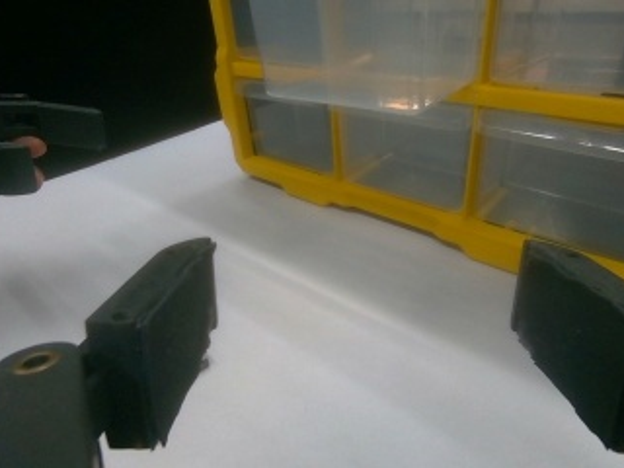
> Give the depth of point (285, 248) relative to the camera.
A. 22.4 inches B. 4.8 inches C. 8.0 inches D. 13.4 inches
D
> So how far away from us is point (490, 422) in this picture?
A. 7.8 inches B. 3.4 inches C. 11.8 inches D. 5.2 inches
A
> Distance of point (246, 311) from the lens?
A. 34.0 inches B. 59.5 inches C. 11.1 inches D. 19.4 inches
C
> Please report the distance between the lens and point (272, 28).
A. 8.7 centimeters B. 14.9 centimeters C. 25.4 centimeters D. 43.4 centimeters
C
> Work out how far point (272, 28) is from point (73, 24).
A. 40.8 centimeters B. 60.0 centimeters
A
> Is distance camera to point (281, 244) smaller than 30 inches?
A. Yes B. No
A
